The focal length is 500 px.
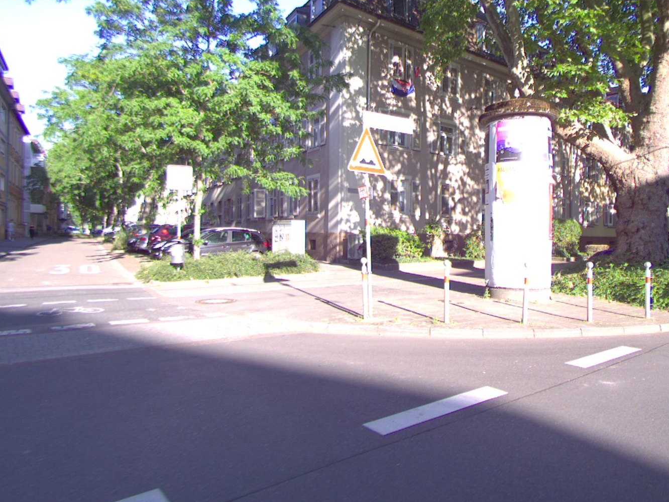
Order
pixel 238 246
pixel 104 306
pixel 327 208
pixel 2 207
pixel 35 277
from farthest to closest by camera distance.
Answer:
pixel 2 207 > pixel 327 208 > pixel 238 246 > pixel 35 277 > pixel 104 306

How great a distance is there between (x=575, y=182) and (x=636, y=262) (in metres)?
22.1

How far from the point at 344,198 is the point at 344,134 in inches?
99.7

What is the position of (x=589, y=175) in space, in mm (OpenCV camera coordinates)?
(17779, -5063, 33181)

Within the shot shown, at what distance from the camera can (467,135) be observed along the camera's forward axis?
977 inches

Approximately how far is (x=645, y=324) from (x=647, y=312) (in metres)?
0.96

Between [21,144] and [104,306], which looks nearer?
[104,306]

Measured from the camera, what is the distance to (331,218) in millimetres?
21365

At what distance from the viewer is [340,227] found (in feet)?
67.9

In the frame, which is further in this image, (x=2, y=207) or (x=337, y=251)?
(x=2, y=207)

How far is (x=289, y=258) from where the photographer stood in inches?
634

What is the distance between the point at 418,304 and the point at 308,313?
2.24 m

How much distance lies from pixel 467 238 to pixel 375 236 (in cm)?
630

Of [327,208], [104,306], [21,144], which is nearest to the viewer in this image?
[104,306]

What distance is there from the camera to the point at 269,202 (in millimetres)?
29332

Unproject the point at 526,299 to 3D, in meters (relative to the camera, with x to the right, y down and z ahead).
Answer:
(3.95, 0.96, 9.99)

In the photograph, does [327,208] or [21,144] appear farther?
[21,144]

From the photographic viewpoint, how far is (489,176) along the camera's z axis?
10569 millimetres

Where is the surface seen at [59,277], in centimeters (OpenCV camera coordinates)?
(-807, 74, 1556)

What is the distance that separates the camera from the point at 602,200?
3395 cm

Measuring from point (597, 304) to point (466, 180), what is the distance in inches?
640

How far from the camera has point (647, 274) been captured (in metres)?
9.81

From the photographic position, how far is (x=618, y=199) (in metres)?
12.3
